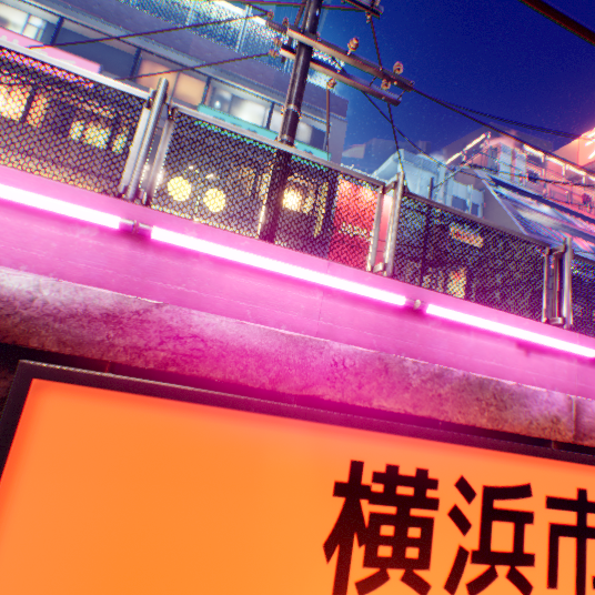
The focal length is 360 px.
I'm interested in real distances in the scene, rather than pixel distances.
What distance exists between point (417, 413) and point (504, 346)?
1631 mm

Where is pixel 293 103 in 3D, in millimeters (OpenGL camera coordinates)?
(-54, 2372, -4445)

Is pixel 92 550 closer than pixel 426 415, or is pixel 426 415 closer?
pixel 92 550

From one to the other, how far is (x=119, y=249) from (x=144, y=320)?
81 cm

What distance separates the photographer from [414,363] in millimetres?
2617

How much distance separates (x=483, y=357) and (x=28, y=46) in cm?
1709

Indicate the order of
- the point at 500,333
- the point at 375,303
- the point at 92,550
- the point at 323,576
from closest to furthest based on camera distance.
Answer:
the point at 92,550
the point at 323,576
the point at 375,303
the point at 500,333

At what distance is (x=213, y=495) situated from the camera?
2.08m

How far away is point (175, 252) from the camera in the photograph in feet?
8.86

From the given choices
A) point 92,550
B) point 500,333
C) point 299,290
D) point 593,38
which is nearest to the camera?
point 593,38

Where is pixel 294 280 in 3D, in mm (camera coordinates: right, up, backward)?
(-27, 137, -2982)

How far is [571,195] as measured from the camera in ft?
98.9

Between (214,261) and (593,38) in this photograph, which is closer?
(593,38)

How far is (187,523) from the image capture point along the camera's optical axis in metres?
2.01

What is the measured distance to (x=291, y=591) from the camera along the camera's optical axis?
2.13 metres

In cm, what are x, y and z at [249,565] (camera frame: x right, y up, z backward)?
(-29, -161, -208)

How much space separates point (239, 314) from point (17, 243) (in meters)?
1.58

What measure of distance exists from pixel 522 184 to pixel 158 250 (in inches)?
1231

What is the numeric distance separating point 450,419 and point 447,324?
41.5 inches

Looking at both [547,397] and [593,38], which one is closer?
[593,38]

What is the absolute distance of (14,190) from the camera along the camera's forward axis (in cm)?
223

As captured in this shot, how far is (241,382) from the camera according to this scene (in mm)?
2195

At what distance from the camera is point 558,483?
295 cm
